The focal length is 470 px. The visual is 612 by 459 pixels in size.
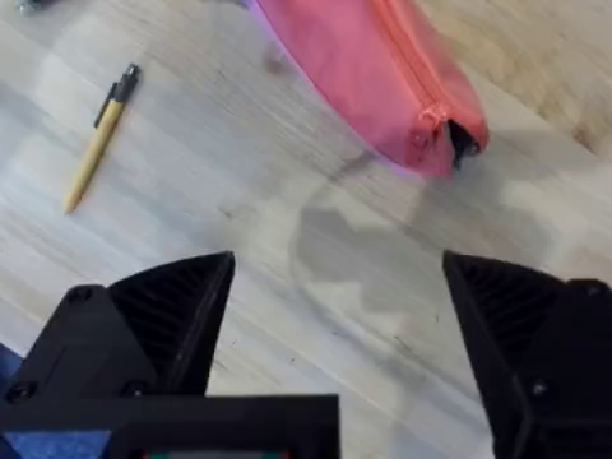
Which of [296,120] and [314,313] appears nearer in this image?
[296,120]

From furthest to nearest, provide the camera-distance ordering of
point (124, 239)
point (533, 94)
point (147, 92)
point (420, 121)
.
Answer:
1. point (124, 239)
2. point (147, 92)
3. point (533, 94)
4. point (420, 121)

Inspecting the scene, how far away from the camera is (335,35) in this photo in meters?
0.306

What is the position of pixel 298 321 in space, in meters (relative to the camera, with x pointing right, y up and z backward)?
(-0.006, -0.083, -0.419)

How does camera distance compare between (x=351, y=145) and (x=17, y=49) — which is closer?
(x=351, y=145)

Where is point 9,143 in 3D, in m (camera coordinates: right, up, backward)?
(-0.265, 0.078, -0.433)

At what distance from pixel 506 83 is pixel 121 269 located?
0.368 m

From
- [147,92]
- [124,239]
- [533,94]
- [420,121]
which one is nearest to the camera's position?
[420,121]

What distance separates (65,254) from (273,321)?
203mm

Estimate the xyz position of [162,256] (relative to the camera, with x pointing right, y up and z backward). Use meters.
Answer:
(-0.129, -0.025, -0.429)

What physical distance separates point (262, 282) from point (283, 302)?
0.027 m

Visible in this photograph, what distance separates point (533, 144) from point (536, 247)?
0.084m

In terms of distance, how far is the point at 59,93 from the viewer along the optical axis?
416 millimetres

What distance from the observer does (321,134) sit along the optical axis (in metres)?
0.385

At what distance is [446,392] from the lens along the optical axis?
40.8 centimetres

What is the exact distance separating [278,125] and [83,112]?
173mm

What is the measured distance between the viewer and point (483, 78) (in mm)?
356

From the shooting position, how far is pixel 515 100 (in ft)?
1.166

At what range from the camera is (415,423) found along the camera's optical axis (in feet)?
1.374

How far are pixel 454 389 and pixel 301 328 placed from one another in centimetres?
14.5

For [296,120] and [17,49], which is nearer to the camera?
[296,120]

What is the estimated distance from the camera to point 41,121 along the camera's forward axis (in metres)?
0.424

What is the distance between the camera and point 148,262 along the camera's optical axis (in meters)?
0.432
